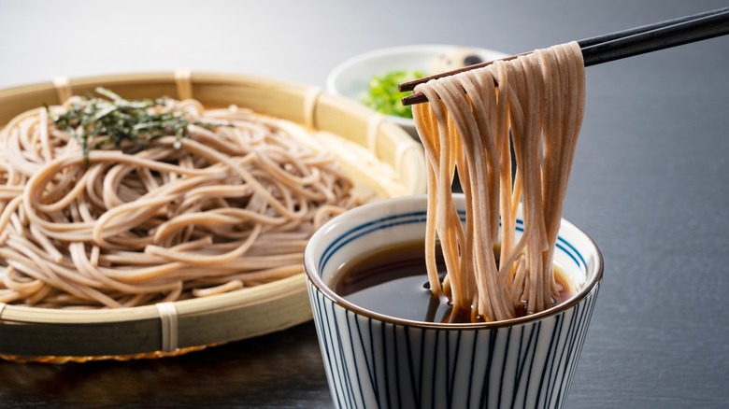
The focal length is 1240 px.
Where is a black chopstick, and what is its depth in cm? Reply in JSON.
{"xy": [622, 44], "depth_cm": 31.4}
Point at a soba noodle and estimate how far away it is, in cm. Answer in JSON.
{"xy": [488, 176], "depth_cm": 32.1}
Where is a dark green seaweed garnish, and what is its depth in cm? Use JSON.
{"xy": [121, 120], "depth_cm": 50.4}
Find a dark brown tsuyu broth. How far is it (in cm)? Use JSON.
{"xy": [404, 284], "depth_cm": 35.6}
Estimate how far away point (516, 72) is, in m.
0.316
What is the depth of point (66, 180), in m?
0.483
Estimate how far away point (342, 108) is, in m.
0.566
